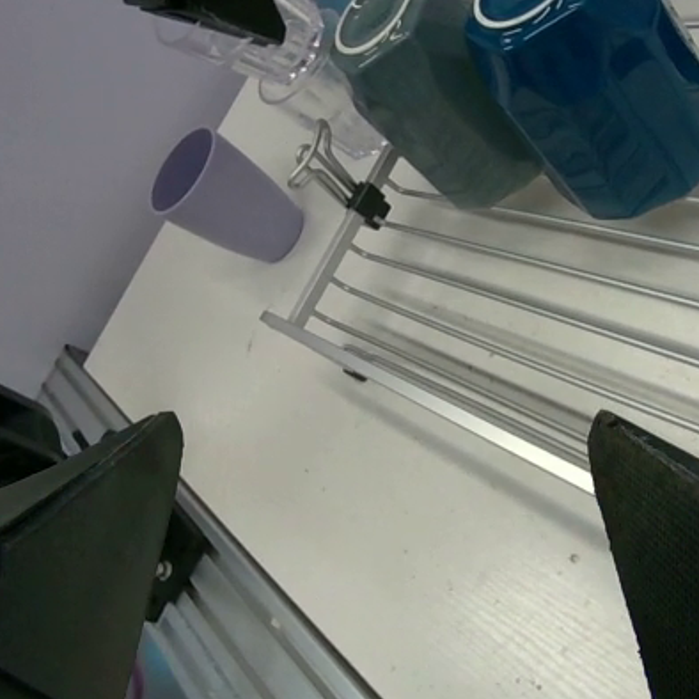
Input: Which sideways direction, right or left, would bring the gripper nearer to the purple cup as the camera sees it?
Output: left
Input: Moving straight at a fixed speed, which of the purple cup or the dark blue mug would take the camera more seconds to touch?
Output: the purple cup
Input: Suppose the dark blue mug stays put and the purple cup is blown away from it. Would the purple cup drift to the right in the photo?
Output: no
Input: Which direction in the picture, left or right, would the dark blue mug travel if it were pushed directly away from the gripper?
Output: right
